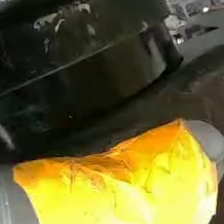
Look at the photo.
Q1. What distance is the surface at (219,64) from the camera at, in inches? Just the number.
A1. 8.2

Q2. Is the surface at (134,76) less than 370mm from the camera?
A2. yes

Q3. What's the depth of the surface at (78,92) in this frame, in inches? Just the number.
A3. 6.8

